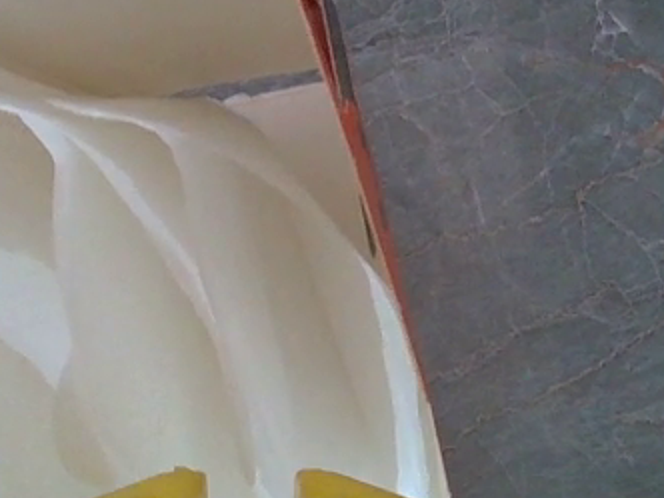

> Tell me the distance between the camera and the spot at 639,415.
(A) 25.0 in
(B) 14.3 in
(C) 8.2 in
C
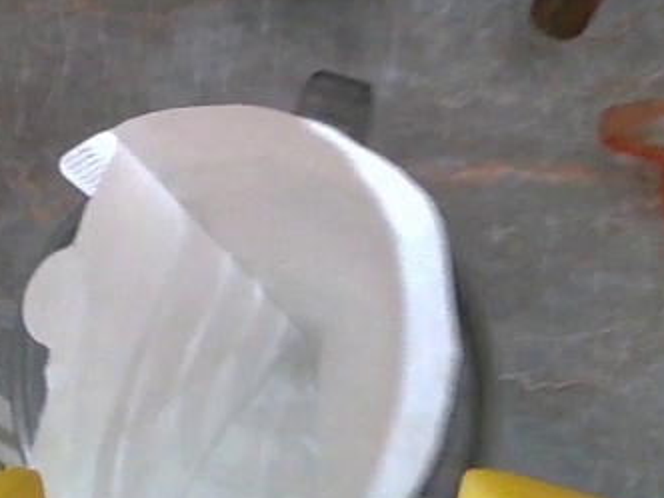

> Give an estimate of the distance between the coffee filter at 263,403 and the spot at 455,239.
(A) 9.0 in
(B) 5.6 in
B
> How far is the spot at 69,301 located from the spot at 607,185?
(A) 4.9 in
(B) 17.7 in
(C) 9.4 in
C
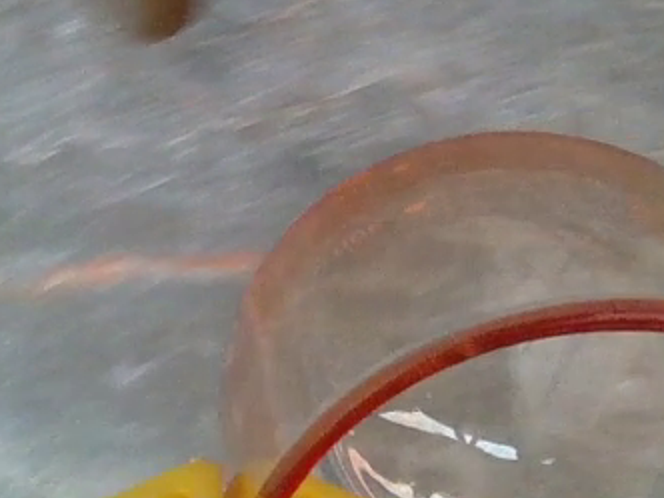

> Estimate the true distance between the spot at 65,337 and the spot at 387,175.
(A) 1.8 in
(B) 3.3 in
B
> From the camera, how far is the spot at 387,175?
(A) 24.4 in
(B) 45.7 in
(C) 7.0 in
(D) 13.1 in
C
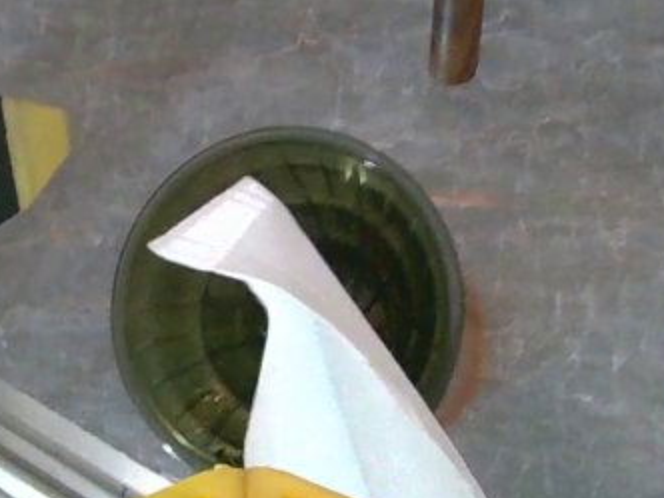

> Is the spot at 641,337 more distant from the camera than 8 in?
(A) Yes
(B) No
A
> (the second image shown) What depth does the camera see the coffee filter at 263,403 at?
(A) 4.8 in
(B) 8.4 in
B
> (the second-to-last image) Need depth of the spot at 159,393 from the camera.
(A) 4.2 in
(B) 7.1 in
B
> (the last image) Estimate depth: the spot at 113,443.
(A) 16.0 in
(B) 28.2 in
A
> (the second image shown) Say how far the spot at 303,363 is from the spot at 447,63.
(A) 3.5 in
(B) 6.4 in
B
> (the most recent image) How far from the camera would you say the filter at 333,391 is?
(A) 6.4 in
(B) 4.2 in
A
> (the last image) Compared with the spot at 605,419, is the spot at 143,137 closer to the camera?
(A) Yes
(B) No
B
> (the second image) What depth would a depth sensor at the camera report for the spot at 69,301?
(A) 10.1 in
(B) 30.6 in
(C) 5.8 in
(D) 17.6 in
C
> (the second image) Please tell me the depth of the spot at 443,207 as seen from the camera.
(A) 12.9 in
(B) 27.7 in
A
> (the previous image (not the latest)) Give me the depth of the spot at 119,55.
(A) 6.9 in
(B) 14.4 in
A
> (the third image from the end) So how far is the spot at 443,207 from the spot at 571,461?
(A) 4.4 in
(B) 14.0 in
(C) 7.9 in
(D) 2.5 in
A
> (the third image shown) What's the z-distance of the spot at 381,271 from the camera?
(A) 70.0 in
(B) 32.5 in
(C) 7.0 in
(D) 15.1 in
C
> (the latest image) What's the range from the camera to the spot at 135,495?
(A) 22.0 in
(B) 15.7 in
B
